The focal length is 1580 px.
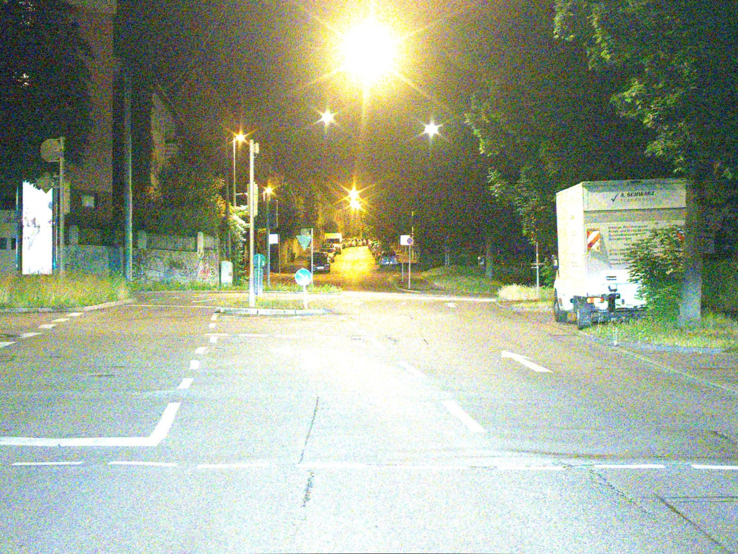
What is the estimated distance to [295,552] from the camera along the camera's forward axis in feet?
26.9

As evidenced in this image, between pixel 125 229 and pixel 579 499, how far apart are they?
197 feet

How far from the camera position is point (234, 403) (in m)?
16.3

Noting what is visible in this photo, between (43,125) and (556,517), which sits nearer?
(556,517)

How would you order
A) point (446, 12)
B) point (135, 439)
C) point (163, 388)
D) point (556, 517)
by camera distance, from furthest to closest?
point (446, 12), point (163, 388), point (135, 439), point (556, 517)

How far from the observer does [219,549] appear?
8291mm

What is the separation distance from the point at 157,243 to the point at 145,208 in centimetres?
189

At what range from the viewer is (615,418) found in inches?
606

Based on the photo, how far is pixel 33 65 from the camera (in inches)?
1960

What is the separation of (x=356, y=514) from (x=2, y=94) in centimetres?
4161

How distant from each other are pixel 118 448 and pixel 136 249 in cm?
5712

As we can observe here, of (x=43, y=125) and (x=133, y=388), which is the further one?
(x=43, y=125)

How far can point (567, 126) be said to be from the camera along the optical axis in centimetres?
4207

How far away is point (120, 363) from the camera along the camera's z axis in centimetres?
2155

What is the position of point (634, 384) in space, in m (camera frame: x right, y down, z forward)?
(3.28, 1.31, 19.53)

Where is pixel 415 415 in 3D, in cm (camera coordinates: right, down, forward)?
(46, 135, 1555)

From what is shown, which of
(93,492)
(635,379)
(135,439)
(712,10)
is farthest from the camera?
(712,10)

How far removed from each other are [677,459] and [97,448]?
4.55 meters

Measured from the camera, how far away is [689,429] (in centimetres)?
1457

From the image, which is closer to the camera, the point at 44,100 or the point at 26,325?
the point at 26,325

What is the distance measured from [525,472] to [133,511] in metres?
3.24

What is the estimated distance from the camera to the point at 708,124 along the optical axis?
90.9ft

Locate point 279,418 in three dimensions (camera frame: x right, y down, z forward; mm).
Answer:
(-845, 1324, 14898)
